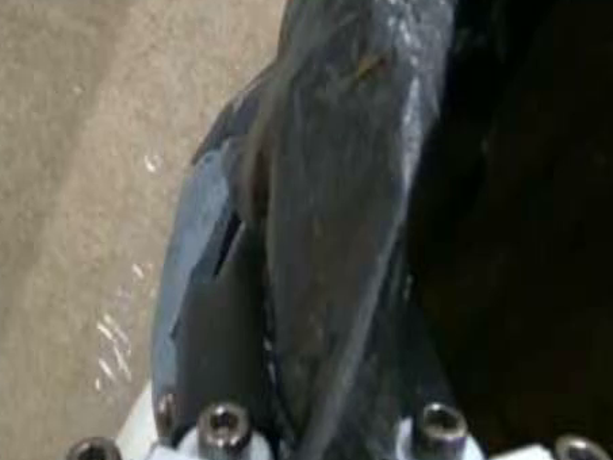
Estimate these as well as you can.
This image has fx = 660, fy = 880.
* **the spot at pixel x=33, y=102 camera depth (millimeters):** 614
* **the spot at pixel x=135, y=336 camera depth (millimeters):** 552
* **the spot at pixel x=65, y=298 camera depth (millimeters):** 544
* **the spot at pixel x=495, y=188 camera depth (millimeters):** 202
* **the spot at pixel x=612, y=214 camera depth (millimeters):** 205
